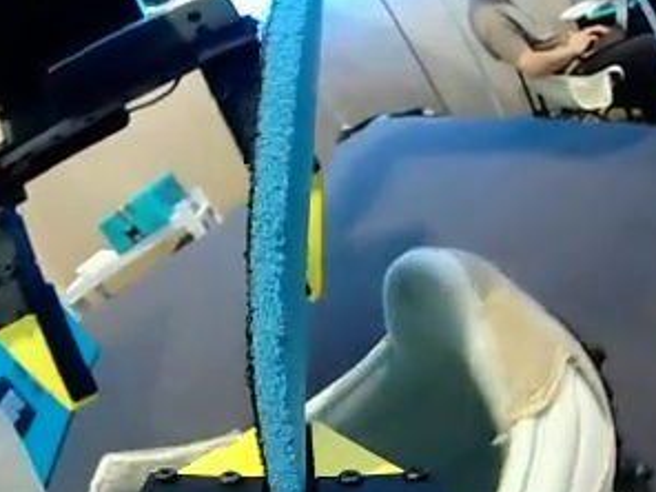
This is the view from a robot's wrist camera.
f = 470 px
> What is the distance between the camera and the insole at (287,127) (centimeters)?
7.3 centimetres
> depth of the point at (413,41) relative to the shoe at (519,371), how much more
[centimeters]
187.6 centimetres
> In this picture, how far from the camera is the point at (236,47) (centimeters)?
14.4 centimetres
> Along the viewing direction, how far away is the point at (568,278) (centimeters)?
25.3 centimetres
